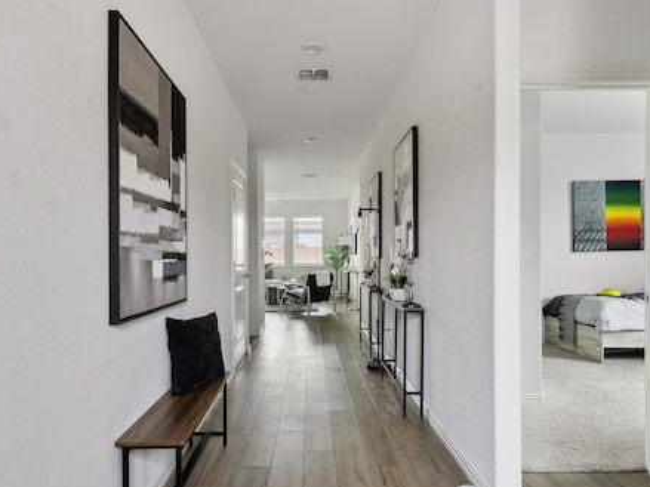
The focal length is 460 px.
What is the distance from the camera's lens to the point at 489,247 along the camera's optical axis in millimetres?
2088

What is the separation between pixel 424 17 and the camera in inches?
117

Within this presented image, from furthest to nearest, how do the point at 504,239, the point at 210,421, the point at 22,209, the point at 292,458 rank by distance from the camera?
the point at 210,421, the point at 292,458, the point at 504,239, the point at 22,209

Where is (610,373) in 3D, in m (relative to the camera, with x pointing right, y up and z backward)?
(2.71, -1.24, -4.39)

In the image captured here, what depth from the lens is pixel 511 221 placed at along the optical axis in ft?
6.70

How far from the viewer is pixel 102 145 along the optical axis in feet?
5.26

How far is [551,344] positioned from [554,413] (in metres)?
2.64

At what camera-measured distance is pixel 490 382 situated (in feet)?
6.79

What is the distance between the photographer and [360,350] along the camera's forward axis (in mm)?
5447

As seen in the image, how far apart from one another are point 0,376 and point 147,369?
100 centimetres

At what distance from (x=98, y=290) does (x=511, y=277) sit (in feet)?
5.48

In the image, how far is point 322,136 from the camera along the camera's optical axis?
579cm

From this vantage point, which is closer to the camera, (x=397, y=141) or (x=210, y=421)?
(x=210, y=421)

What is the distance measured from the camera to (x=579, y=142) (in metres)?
6.28

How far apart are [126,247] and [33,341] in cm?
60

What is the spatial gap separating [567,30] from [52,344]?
2.69 m

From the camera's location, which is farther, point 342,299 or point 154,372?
point 342,299

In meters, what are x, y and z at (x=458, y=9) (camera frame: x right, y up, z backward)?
(0.71, 1.26, -2.52)

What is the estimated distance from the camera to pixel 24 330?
45.1 inches

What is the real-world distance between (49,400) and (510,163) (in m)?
1.95

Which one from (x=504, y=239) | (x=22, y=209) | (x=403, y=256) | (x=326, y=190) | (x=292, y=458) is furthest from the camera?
(x=326, y=190)

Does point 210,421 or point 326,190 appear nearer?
point 210,421

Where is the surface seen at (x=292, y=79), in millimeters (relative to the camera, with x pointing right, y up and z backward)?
(-282, 1402, -3951)
